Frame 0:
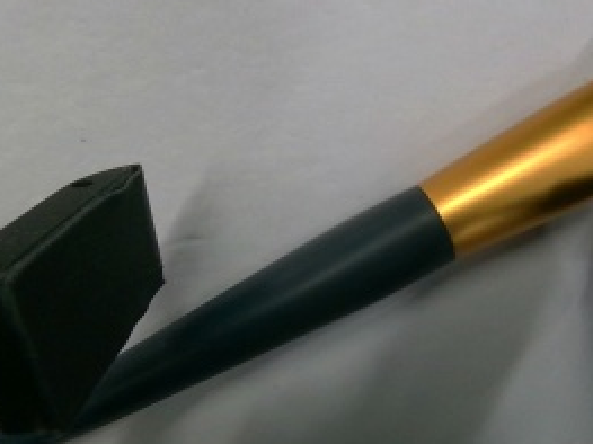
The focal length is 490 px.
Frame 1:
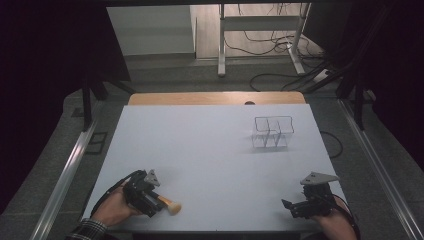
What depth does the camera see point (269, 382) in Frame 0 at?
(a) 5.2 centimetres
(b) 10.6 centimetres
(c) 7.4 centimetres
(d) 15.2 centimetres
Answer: (b) 10.6 centimetres
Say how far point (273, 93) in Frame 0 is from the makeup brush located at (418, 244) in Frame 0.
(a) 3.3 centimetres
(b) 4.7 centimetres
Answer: (b) 4.7 centimetres
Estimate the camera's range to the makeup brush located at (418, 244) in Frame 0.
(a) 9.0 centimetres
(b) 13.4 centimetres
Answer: (a) 9.0 centimetres
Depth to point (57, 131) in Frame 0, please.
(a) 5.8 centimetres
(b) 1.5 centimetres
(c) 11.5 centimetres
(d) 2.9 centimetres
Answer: (c) 11.5 centimetres
